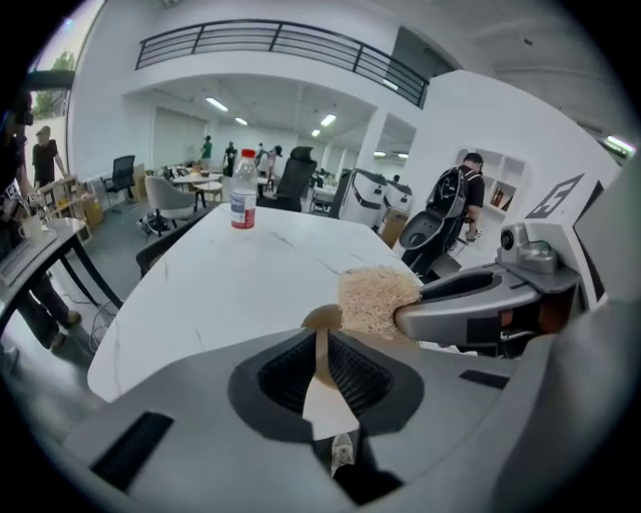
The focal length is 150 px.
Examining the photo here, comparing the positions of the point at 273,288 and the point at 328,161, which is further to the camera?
the point at 328,161

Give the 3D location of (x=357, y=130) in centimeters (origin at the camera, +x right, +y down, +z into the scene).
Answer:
(99.7, -357.1, 358.9)

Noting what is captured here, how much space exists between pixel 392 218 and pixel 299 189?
4.952 ft

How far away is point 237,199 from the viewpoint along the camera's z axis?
0.32m

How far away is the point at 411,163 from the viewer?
2558 mm

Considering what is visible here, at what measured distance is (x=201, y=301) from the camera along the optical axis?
0.21 metres

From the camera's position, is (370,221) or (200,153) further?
(200,153)

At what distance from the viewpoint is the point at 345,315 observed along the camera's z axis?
12.5cm

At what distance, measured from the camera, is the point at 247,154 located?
28.5 centimetres

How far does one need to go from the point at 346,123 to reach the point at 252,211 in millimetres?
4595

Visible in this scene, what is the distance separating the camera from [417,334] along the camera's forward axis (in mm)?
95

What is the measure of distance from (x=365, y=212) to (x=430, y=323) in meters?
2.28

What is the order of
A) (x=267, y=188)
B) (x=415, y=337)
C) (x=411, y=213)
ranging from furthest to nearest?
(x=411, y=213)
(x=267, y=188)
(x=415, y=337)

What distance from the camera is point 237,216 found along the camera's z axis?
0.34 metres

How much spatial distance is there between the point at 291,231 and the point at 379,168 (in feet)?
17.60

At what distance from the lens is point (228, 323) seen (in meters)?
0.19

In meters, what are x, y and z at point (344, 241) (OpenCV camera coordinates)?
(0.076, -0.044, 0.530)
